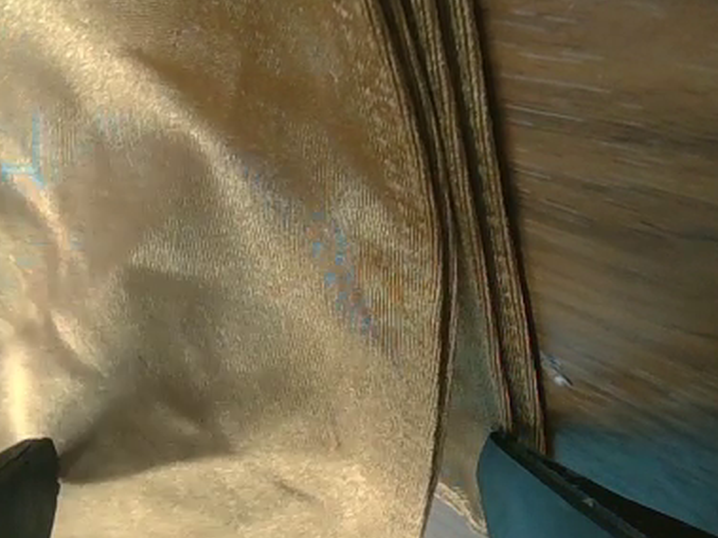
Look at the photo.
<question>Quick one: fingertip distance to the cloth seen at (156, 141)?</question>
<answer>about 2.6 inches</answer>
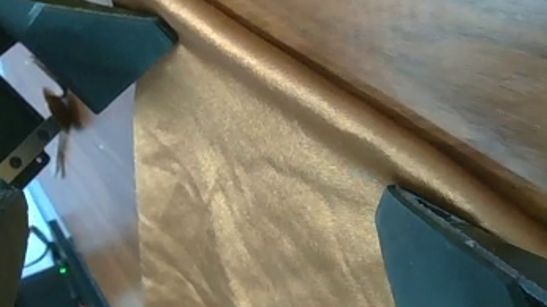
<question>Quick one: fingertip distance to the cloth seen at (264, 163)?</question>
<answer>about 2.5 inches</answer>
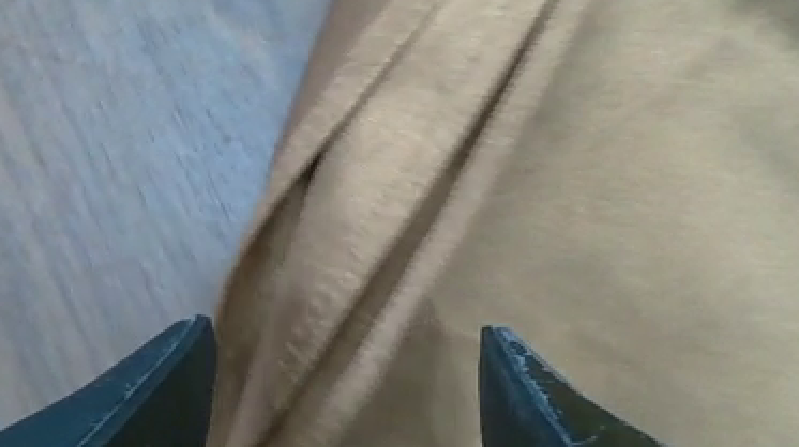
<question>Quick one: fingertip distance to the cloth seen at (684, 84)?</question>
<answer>about 3.7 inches</answer>
